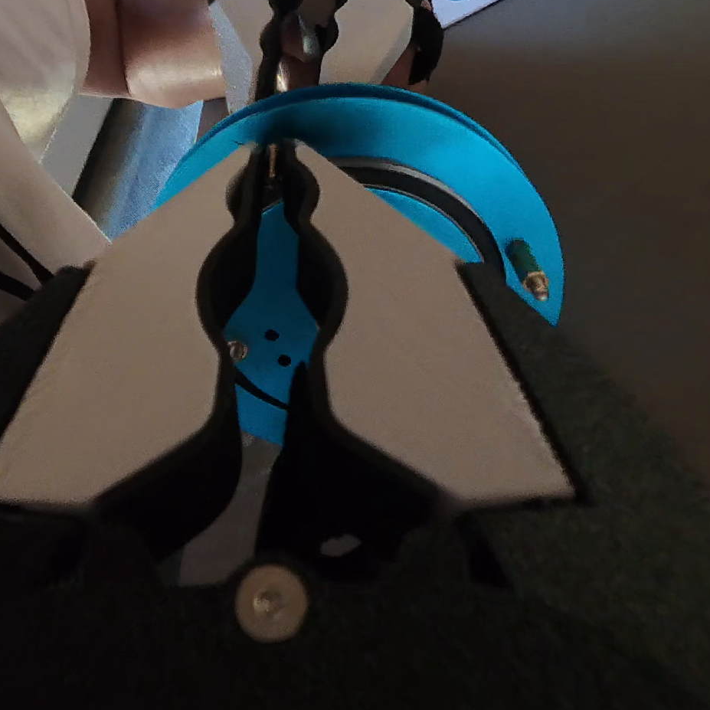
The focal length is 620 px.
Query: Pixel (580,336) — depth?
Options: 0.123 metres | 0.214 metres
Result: 0.214 metres
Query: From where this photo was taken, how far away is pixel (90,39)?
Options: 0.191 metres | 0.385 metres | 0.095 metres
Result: 0.385 metres
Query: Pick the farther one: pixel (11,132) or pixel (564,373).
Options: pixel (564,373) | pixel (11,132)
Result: pixel (11,132)
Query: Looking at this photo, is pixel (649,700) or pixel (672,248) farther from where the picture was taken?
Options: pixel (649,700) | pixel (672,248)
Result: pixel (672,248)
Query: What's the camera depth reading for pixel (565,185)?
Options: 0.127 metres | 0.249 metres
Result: 0.249 metres
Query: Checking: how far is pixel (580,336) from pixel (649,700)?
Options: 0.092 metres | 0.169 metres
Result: 0.169 metres
